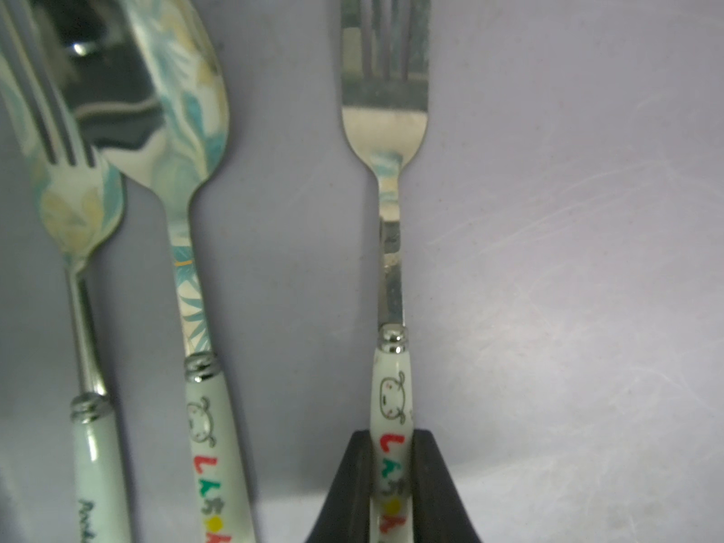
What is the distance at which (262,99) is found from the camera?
0.084 meters

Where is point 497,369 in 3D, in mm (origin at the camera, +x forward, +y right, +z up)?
(97, 45, -30)

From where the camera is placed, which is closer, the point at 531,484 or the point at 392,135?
the point at 392,135

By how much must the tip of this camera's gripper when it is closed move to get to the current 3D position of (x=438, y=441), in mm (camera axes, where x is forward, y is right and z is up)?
(7, 17, -5)

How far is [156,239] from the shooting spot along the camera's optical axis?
0.303ft

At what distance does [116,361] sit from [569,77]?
15.4 cm

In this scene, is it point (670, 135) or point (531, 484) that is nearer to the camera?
point (670, 135)

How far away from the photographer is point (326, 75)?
0.270 ft

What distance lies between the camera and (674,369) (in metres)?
0.095

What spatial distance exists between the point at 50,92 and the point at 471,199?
112 millimetres

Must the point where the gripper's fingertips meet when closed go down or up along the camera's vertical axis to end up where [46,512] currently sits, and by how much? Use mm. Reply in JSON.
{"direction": "down", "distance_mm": 24}

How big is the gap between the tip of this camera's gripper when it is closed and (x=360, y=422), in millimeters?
12

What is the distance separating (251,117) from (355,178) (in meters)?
0.031

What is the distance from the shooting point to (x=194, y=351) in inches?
3.69

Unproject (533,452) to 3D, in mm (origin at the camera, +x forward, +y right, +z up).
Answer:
(102, 61, -60)

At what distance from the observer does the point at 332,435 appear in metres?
0.103

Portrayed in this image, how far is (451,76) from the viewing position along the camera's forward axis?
3.20 inches

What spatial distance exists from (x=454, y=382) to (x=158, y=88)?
0.358ft

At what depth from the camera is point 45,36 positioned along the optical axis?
0.072m

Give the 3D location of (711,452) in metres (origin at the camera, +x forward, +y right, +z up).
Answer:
(0.101, 0.130, -0.063)

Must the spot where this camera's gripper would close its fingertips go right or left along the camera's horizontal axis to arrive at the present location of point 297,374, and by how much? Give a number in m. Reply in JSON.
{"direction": "left", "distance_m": 0.029}

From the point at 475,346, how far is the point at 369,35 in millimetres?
88

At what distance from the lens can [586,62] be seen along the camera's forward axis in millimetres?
79

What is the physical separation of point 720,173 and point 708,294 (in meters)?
0.036
